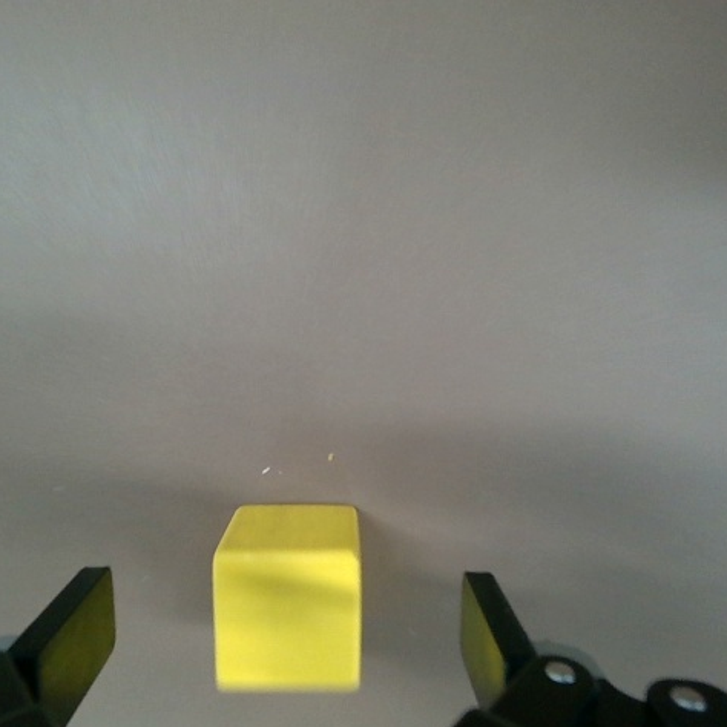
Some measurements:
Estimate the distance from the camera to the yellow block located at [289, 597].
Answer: Close to 20.0 cm.
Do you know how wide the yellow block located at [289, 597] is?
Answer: Approximately 5.1 cm.
